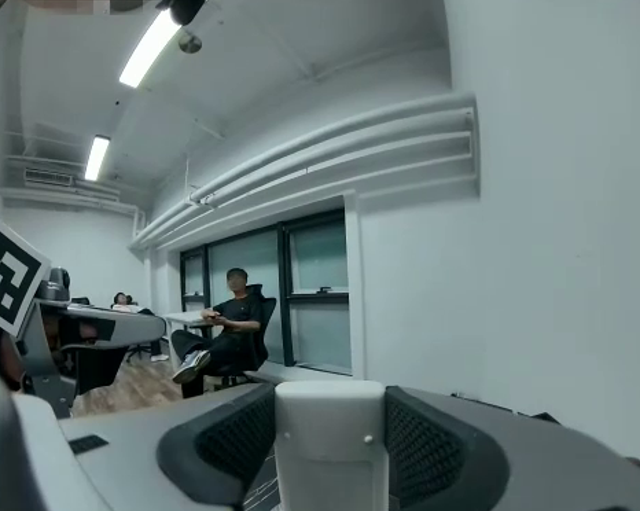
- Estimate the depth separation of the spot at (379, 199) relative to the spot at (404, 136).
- ~1.1 ft
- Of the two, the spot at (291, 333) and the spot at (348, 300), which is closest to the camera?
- the spot at (348, 300)
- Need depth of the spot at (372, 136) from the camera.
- ~4.3 ft
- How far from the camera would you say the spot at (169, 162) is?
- ~10.1 ft
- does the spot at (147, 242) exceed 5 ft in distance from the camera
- yes
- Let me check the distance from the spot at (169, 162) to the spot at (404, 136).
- ~12.2 ft
